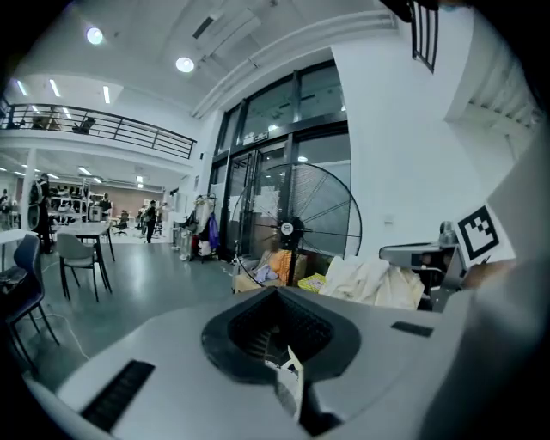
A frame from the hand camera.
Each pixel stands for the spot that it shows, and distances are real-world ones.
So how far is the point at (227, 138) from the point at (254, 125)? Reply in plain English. A straight line from the point at (227, 138) to the point at (254, 125) would be 111 cm long.
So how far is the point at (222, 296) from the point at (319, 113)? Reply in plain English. A straight line from the point at (222, 296) to the point at (319, 113) would be 323 cm long.
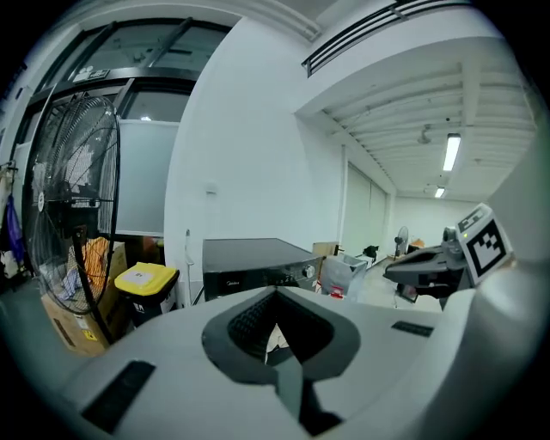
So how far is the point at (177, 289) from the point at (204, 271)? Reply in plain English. A straight line from the point at (177, 289) to the point at (204, 271) would be 85 cm long.
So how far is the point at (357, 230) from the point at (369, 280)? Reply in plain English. A straight line from the point at (357, 230) to the point at (369, 280) would be 131 cm long.
